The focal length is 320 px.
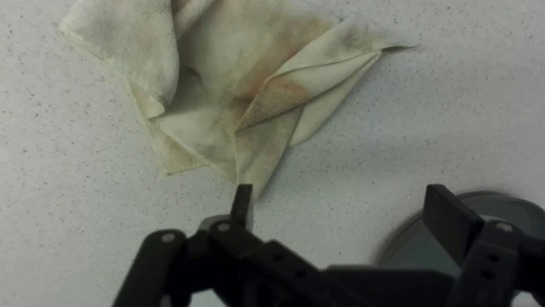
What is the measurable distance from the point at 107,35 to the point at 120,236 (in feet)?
0.721

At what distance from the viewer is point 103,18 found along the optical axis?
0.193 meters

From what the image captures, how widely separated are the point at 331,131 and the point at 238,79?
107mm

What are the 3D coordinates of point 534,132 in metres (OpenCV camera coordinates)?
(0.303, -0.024, 0.366)

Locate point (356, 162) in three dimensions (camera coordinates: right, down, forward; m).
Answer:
(0.090, 0.009, 0.343)

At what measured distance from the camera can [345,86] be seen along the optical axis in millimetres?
282

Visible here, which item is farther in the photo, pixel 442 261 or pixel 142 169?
pixel 442 261

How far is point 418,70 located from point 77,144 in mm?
319

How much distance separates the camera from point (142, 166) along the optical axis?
0.300 m

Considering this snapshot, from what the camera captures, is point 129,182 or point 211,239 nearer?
point 211,239

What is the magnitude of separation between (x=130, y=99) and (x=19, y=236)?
0.608ft

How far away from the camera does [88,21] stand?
0.622 feet

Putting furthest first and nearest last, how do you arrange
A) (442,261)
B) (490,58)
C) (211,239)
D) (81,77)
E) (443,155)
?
1. (442,261)
2. (443,155)
3. (490,58)
4. (81,77)
5. (211,239)

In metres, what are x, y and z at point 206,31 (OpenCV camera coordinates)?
(-0.052, -0.096, 0.252)

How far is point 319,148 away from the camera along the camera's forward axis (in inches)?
12.83

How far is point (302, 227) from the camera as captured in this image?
14.75 inches

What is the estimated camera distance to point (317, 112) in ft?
0.991

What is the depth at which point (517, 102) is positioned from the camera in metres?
0.343

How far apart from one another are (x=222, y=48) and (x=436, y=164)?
0.887 ft

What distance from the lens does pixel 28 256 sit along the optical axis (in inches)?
12.88

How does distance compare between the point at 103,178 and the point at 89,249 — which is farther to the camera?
the point at 89,249

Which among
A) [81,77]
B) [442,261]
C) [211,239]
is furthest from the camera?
[442,261]

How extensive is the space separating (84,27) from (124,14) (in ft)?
0.080
